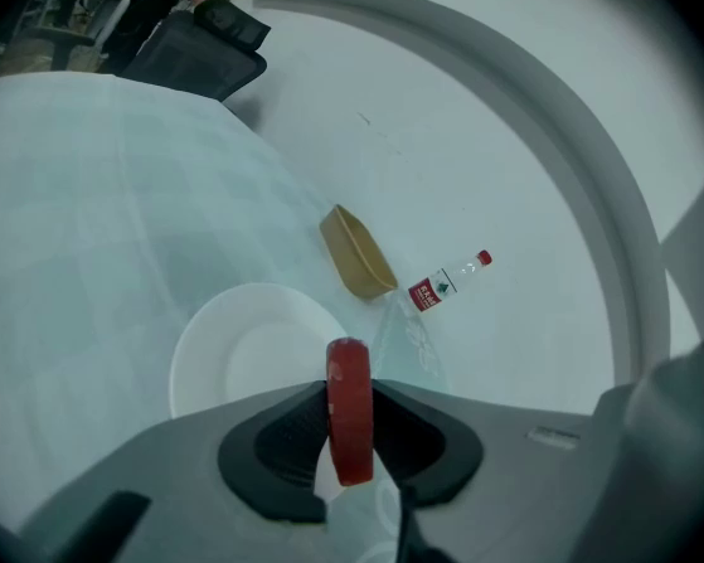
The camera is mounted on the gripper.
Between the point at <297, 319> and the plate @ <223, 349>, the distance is 68 millimetres.
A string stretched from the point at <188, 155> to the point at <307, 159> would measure 613 millimetres.
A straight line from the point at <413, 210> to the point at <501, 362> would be 559 millimetres long.
